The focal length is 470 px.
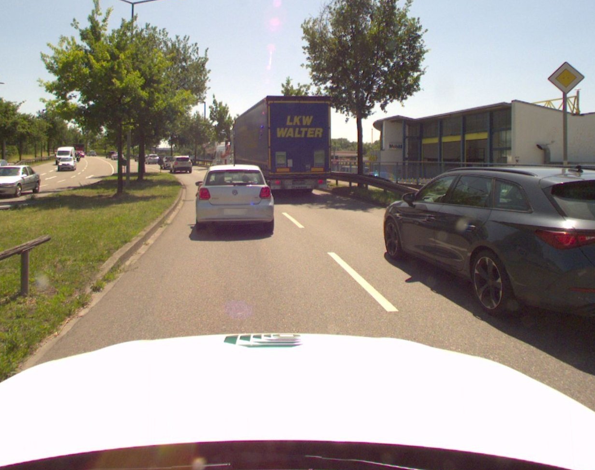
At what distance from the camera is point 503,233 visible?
467cm

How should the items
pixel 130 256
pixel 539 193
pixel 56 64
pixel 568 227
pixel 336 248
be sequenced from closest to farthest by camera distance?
pixel 568 227, pixel 539 193, pixel 130 256, pixel 336 248, pixel 56 64

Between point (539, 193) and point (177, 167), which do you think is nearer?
point (539, 193)

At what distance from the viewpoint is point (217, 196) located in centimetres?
944

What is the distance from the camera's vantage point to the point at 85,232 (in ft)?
29.0

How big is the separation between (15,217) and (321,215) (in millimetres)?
8047

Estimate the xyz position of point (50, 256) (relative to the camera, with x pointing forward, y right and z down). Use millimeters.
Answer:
(6811, -3695, 319)

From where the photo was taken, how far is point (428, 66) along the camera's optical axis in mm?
17993

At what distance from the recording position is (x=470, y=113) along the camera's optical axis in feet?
120

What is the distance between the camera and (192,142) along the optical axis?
6688cm

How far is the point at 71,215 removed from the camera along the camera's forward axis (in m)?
11.8

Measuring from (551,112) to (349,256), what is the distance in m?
31.1

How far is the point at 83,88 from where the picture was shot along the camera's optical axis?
16.5 metres

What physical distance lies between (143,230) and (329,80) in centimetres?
1548

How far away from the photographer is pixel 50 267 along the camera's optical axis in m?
5.95

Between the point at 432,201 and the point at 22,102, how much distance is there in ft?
169

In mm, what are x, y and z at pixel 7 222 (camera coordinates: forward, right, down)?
(10633, -6882, -267)

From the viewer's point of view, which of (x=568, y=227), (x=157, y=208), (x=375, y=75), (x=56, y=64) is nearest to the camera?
(x=568, y=227)

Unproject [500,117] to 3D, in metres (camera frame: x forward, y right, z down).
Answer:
(33.69, 14.24, -8.31)

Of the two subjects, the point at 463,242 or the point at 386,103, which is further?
the point at 386,103

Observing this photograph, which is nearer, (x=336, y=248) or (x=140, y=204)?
(x=336, y=248)

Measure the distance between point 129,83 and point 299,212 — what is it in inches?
315

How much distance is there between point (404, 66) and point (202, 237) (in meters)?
12.9
